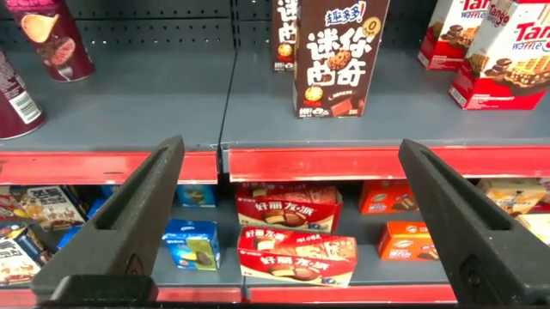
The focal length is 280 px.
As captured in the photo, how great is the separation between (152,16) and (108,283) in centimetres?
57.0

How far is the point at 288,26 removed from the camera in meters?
0.426

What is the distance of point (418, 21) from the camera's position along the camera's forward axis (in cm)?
52.4

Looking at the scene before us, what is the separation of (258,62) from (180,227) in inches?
14.65

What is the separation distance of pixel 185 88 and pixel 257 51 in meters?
0.173

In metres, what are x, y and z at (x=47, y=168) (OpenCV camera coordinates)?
(-0.282, 0.015, 0.342)

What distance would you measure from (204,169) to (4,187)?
0.680 m

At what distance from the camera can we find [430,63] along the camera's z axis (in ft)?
1.542

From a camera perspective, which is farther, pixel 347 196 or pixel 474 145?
pixel 347 196

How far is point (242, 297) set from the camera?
620mm

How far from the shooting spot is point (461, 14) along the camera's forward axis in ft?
1.383

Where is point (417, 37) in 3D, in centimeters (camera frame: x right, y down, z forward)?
(27.9, -23.3, 53.9)

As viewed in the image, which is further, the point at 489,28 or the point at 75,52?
the point at 75,52

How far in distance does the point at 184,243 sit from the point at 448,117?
0.528 metres

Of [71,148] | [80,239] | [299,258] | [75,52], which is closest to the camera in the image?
[80,239]

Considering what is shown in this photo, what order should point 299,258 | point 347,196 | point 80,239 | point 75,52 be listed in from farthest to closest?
point 347,196, point 299,258, point 75,52, point 80,239

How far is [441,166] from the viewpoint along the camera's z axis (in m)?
0.103

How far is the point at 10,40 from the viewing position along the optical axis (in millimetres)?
541

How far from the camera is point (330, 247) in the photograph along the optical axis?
22.34 inches

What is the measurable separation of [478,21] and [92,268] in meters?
0.561

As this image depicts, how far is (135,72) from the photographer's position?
47.2cm

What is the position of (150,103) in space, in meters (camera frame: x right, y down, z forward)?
(-0.181, -0.077, 0.405)

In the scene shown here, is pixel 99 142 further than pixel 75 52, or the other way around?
pixel 75 52
